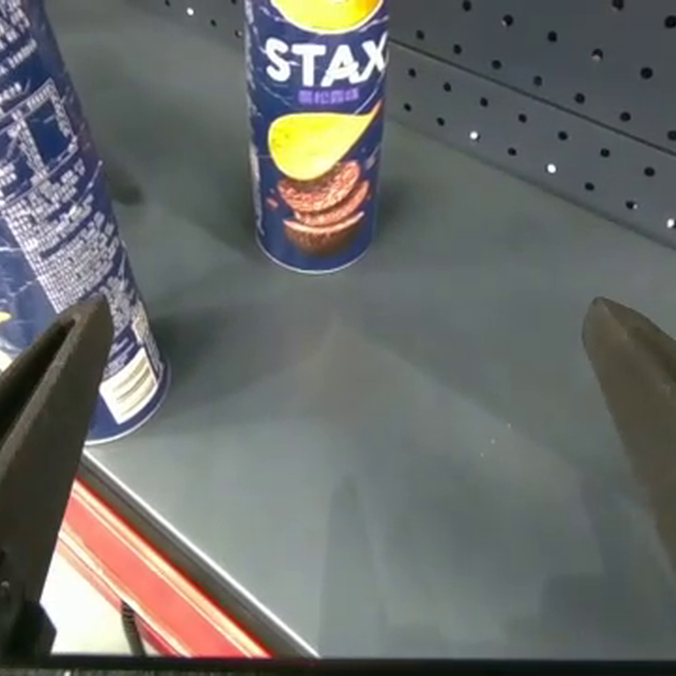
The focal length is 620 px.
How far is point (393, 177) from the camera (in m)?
0.370
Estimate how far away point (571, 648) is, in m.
0.222
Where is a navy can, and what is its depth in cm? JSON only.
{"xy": [314, 38], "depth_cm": 21.2}
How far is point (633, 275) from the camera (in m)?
0.330
